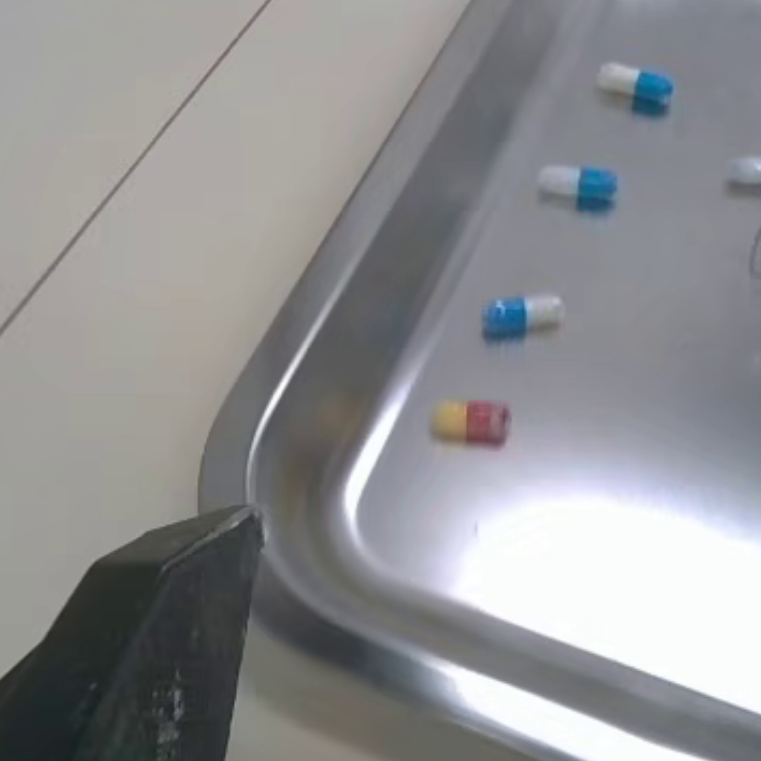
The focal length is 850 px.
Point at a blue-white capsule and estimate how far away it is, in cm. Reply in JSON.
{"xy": [648, 87], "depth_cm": 26.8}
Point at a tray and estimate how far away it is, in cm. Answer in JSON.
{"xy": [615, 592], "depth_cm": 19.4}
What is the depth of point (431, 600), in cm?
19.3
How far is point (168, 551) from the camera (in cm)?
7.9
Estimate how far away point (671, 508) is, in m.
0.204
